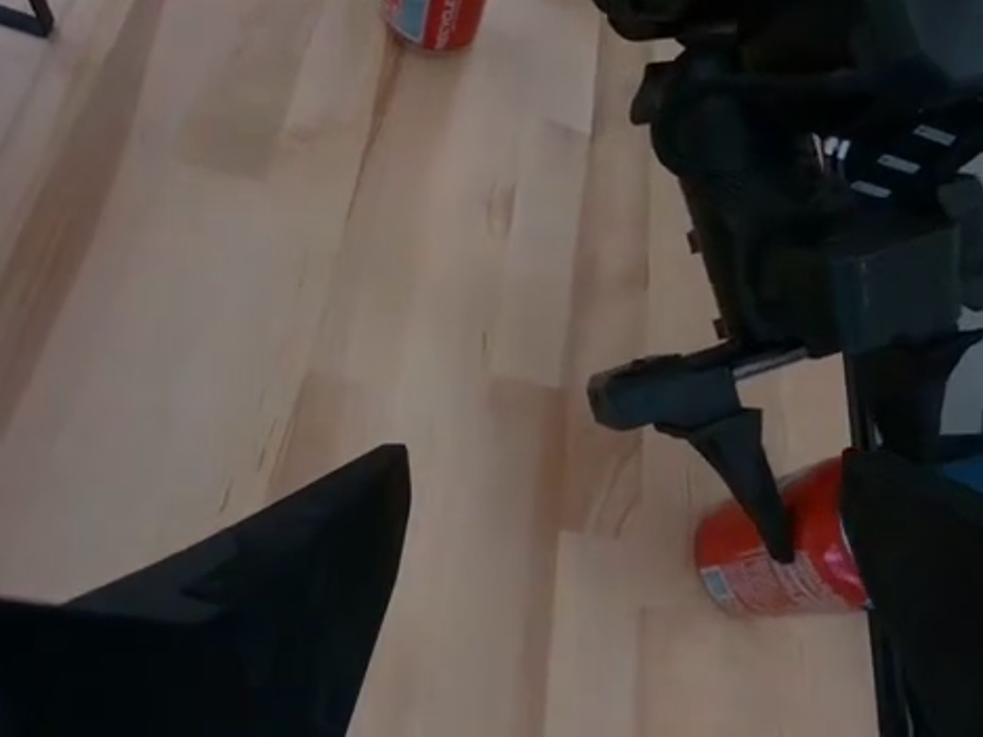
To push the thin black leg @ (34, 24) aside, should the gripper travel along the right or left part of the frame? left
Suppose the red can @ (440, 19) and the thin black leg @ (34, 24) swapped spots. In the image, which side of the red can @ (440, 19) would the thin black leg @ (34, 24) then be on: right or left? right
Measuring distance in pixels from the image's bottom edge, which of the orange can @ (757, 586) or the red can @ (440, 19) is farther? the red can
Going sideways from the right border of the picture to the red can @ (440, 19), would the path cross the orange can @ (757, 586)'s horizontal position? yes
